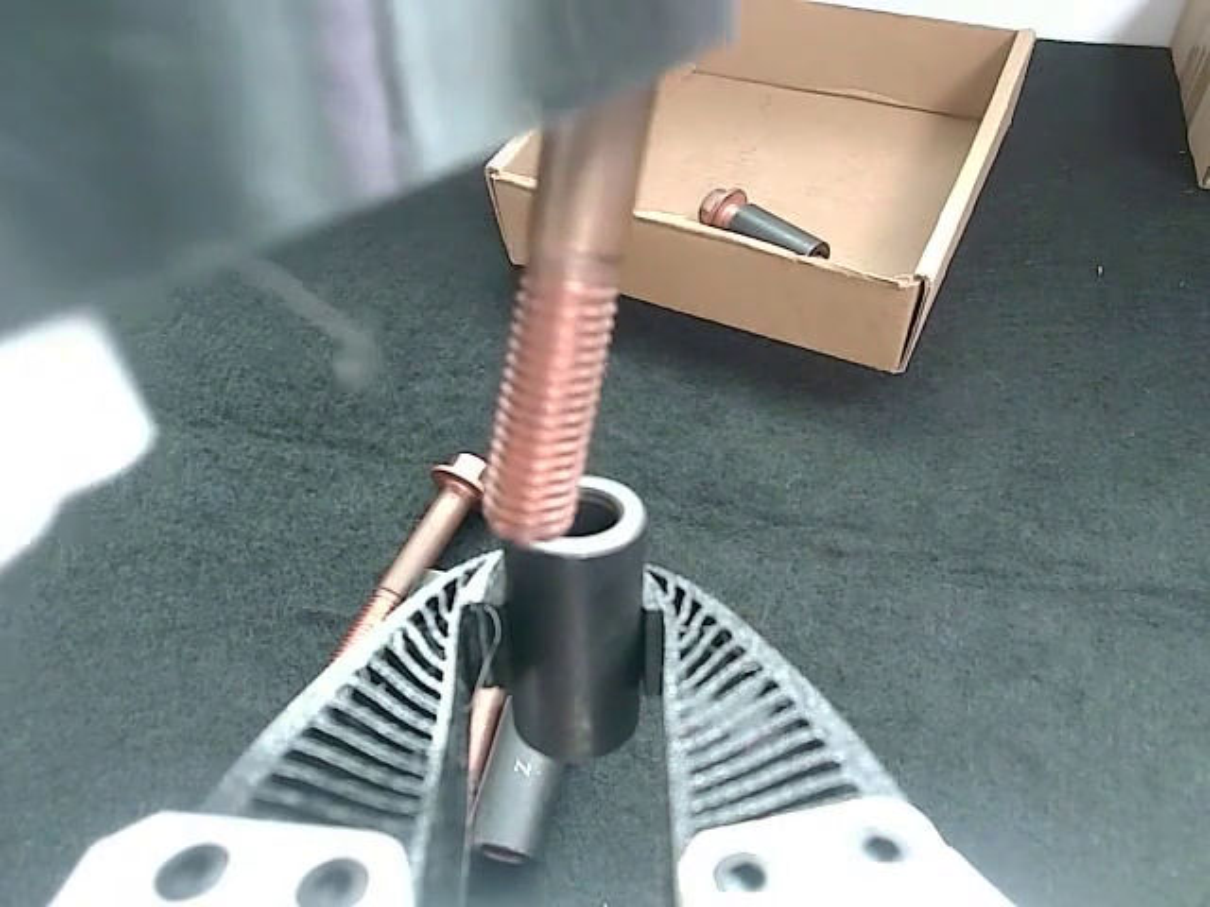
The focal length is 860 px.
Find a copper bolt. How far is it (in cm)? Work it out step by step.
Position in the image: (590, 161)
Edges: (517, 304), (614, 321)
Size in pixels = sqrt((614 - 517)^2 + (321 - 304)^2) = 98 px
Real size ≈ 1.1 cm
Distance = focal length * real size / size in pixels = 860 * 1.1 / 98 = 9.7 cm
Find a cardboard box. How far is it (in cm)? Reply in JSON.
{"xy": [859, 121], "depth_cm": 36.4}
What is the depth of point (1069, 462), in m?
0.249
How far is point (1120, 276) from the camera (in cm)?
29.4
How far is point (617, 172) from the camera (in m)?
0.093
